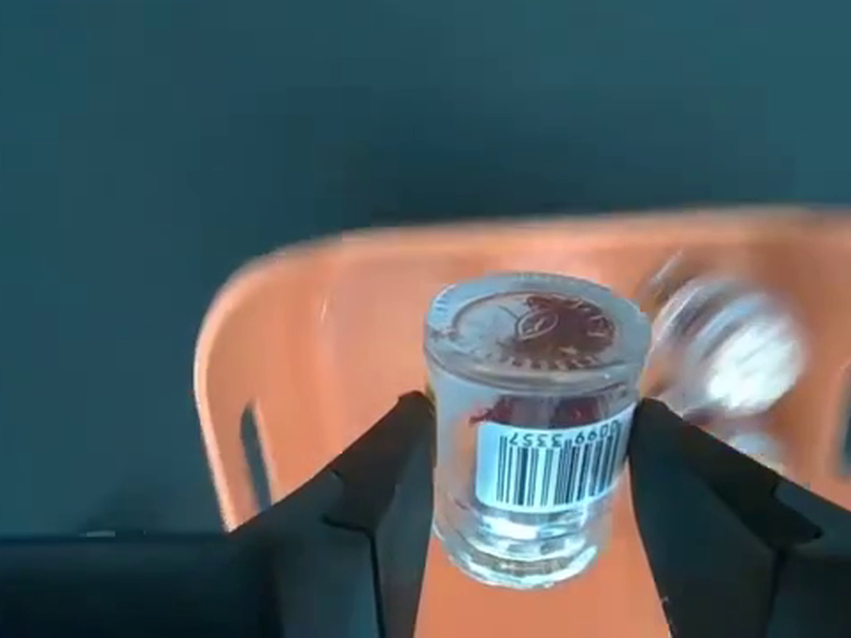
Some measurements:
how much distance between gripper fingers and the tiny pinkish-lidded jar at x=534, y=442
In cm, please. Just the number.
2.4
